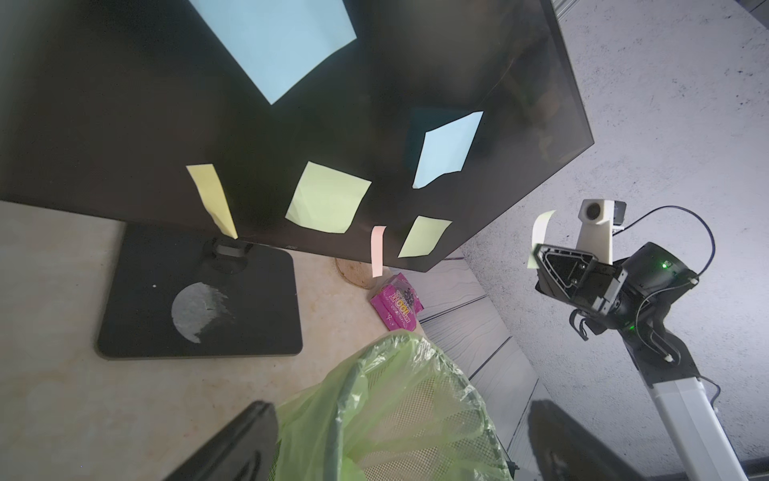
Prompt: what's the forward distance to the pale yellow-green paper sticky note located at (204, 172) from the fingertips along the gripper's axis
Give it in centimeters.
Response: Looking down the gripper's axis, the fingertips are behind the pale yellow-green paper sticky note located at (204, 172) by 17.6 cm.

Prompt: what's the forward distance to the pink sticky note located at (377, 233) from the fingertips along the gripper's axis
Give it in centimeters.
Response: Looking down the gripper's axis, the fingertips are behind the pink sticky note located at (377, 233) by 30.2 cm.

Prompt: how much to move the arm left or right and up or down so it lines up with the pale yellow-green paper sticky note located at (204, 172)
Give it in centimeters.
Response: Aiming the tool tip at the pale yellow-green paper sticky note located at (204, 172) without moving forward requires 16.3 cm left and 3.8 cm up.

